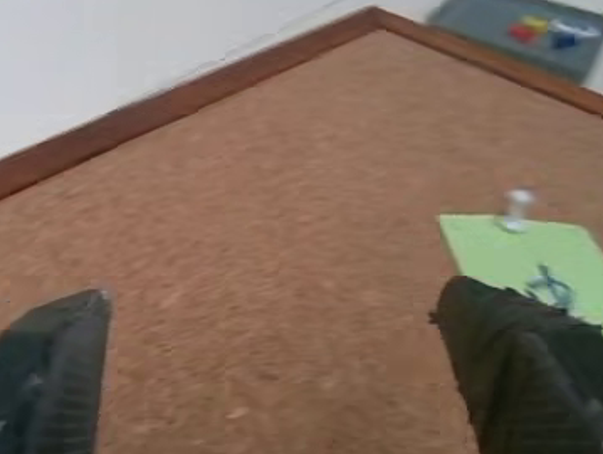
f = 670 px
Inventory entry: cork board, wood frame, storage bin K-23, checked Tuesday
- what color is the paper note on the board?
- Light green
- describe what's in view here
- A cork board with a wooden frame has a green note pinned to it with a white pushpin, with a grey tray of small colorful items beyond the frame and dark gripper fingers in the foreground.
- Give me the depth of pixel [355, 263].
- 20.7 cm
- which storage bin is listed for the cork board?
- The cork board is listed under storage bin K-23.
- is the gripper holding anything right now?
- No, the fingers are open with nothing between them.
